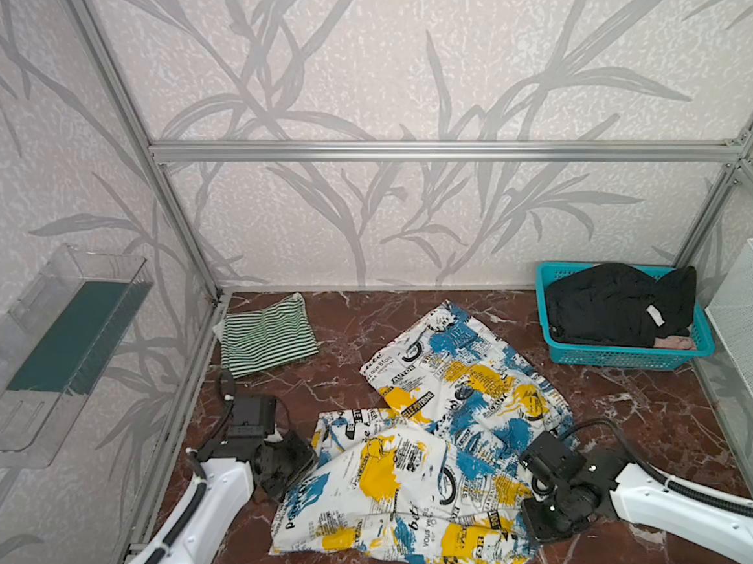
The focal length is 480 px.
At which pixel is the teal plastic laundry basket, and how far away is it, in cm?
(664, 354), 102.7 cm
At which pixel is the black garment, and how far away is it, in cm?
(594, 304), 107.9 cm
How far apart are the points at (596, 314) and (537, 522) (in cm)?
50.9
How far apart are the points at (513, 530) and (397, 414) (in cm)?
31.0
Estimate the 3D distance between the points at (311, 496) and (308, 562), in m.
0.108
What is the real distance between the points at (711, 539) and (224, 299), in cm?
115.9
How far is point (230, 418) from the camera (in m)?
0.691
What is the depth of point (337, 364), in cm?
109.6
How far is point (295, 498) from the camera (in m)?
0.847
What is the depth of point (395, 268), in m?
1.233
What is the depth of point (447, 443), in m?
0.952
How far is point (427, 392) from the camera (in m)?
1.023
